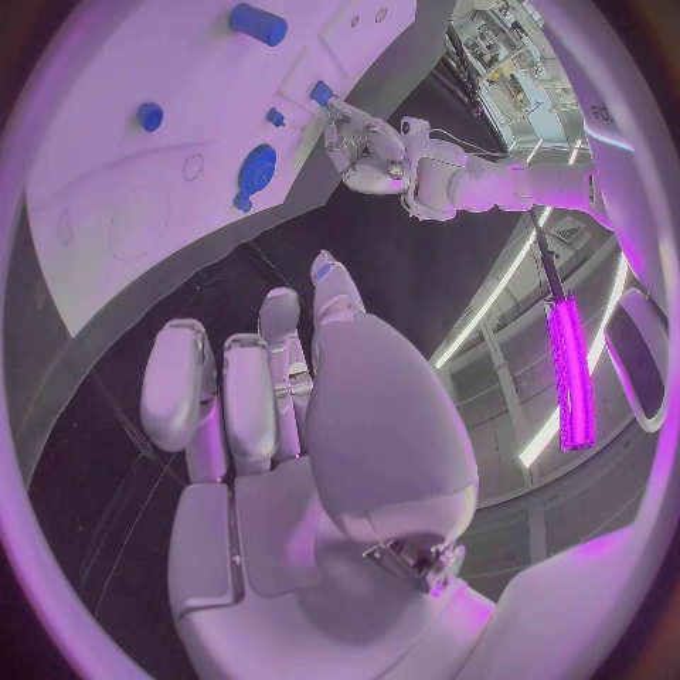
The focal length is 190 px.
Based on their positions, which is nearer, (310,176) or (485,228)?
(310,176)

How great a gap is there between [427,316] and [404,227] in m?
0.526

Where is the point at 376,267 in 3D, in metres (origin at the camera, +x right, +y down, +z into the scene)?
(0.262, -0.361, 1.131)

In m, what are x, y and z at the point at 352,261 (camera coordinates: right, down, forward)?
(0.111, -0.379, 1.110)

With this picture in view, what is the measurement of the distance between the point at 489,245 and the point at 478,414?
2130 mm

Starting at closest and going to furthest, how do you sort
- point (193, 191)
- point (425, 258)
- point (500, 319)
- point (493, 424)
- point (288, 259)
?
point (193, 191) < point (288, 259) < point (425, 258) < point (493, 424) < point (500, 319)

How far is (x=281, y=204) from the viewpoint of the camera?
14.74 inches

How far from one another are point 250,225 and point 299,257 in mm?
636

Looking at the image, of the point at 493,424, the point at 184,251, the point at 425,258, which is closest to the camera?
the point at 184,251

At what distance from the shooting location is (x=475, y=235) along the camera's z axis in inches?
40.29

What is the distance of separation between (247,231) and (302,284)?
0.608m

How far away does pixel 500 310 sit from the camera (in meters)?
2.678

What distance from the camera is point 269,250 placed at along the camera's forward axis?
798 millimetres

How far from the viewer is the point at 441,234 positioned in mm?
1038

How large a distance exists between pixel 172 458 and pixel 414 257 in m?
1.423

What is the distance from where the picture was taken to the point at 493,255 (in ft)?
3.492

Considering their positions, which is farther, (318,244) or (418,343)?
(418,343)

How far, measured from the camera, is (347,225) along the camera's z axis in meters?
1.023

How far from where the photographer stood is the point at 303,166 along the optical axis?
1.061 ft

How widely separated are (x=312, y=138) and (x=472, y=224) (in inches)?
49.61

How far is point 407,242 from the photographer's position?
42.03 inches

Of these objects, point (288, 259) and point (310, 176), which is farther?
point (288, 259)

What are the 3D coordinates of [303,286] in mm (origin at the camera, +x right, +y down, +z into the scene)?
(-149, -213, 934)
